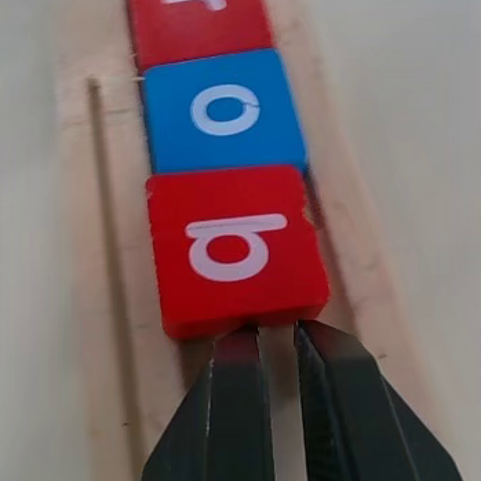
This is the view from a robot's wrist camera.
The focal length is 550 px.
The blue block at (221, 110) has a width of 3 centimeters.
